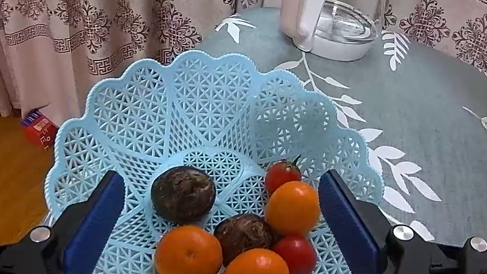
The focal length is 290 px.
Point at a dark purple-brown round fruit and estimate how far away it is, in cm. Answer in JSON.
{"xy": [184, 192], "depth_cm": 17.8}
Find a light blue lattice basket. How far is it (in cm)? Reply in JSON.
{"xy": [220, 117], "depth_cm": 24.8}
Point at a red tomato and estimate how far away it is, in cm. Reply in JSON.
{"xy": [294, 248], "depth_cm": 15.6}
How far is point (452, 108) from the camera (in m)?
0.320
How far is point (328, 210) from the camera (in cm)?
10.2
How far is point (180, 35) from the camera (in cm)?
68.3
